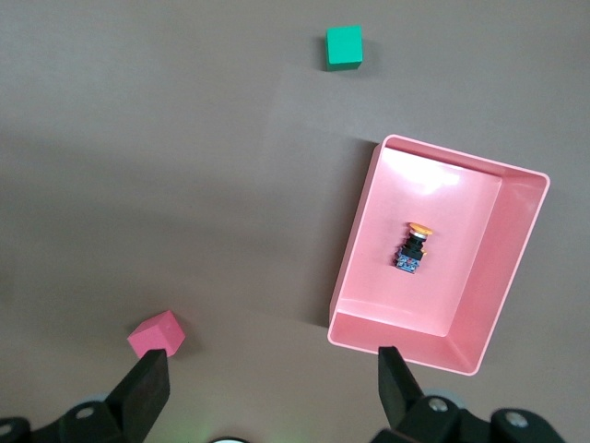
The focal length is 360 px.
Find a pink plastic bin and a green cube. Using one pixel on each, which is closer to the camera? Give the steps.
Pink plastic bin: pixel (437, 313), depth: about 63.2 cm
Green cube: pixel (343, 41), depth: about 51.4 cm
Compare the depths: 51.4 < 63.2
Closer to the camera: green cube
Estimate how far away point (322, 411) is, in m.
0.676
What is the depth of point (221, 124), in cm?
58.3
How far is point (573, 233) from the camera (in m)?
0.600
